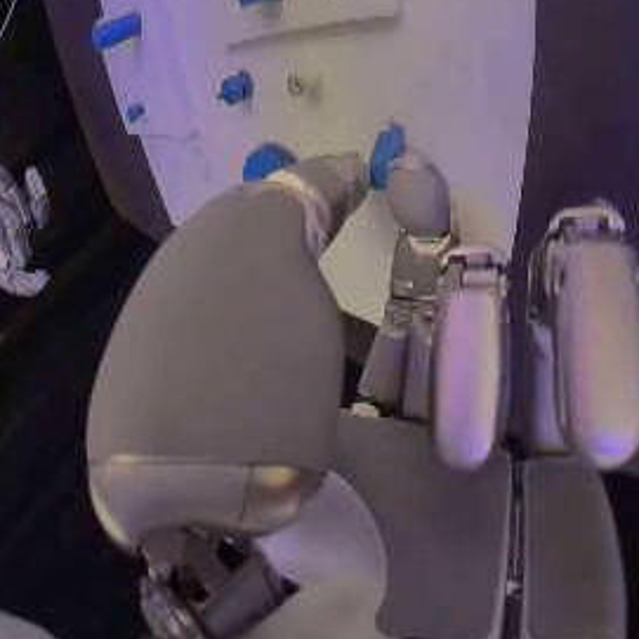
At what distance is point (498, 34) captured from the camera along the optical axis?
0.274 ft

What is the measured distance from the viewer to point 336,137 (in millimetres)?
159

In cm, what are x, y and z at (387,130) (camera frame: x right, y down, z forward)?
(3.1, -6.8, 13.1)

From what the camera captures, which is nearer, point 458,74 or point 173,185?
point 458,74

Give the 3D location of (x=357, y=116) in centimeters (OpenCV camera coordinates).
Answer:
(1.8, -7.9, 14.3)

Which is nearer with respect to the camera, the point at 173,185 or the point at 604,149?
the point at 604,149

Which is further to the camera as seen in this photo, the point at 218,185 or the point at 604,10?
the point at 218,185

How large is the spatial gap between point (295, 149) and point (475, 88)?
0.11m

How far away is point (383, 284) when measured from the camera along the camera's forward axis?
8.16 inches

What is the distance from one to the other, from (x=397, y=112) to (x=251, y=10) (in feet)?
0.29

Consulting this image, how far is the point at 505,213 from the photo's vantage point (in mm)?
128

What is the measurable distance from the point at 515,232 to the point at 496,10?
8.1 cm

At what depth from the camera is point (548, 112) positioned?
90mm

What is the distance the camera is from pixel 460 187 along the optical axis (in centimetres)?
13.3

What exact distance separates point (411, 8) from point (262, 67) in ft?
0.31

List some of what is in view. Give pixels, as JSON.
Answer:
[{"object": "small blue peg", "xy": [387, 154]}]

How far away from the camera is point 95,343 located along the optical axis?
33.10 inches

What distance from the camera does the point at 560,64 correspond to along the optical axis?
0.252ft
